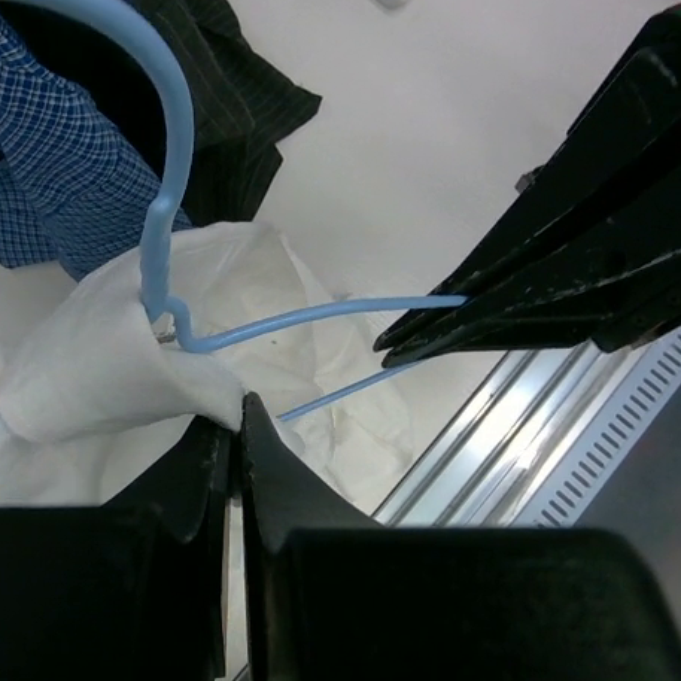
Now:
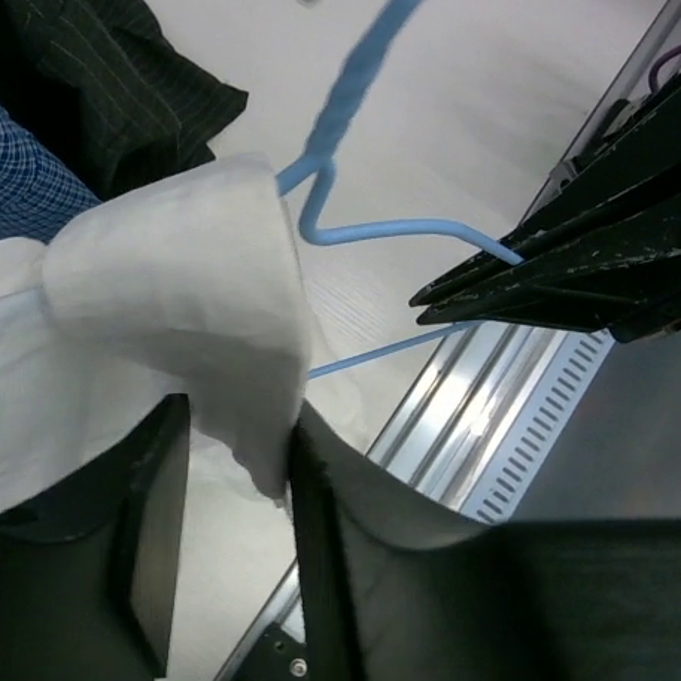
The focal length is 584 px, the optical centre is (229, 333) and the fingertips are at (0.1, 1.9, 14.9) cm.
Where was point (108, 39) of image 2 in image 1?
[198, 37]
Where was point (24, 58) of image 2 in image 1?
[118, 51]
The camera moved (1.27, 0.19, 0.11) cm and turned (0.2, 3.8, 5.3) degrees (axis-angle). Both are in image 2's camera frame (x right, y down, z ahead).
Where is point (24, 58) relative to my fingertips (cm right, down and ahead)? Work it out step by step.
Match in image 1: (118, 51)
Lens distortion: small
With the camera's turn undone = (118, 51) rotated by (-0.2, -3.8, -5.3) degrees = (52, 62)
Disparity in x = 52 - 24 = 28 px
Pixels from centre = 52 - 229 = -177 px
Depth = (focal length * move right - pixels from centre * move ahead) / disparity = (584 * 1.27 - (-177) * 0.11) / 28 = (741.68 - (-19.47)) / 28 = 761.15 / 28 = 27.2 cm
Right of the camera: about -9.7 cm
Down from the camera: about -12.9 cm
Offset = (right, down, depth) - fingertips = (-9.7, -12.9, 27.2) - (0.1, 1.9, 14.9) = (-9.8, -14.8, 12.3) cm
Between the fingers? no
